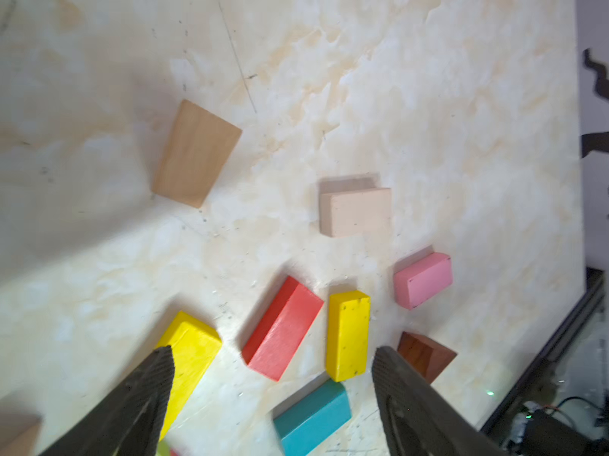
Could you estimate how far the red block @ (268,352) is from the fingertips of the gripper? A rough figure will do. 79 mm
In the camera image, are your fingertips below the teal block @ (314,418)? no
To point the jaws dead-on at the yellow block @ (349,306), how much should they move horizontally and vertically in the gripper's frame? 61 mm right / 54 mm down
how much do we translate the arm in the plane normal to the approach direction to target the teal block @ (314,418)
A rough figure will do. 33 mm right / 121 mm down
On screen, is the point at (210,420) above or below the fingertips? below
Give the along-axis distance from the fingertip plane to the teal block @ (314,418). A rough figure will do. 43 mm
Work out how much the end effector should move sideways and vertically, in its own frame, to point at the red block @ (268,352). 1 mm left / 61 mm down
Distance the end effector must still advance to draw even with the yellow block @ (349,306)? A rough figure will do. 82 mm
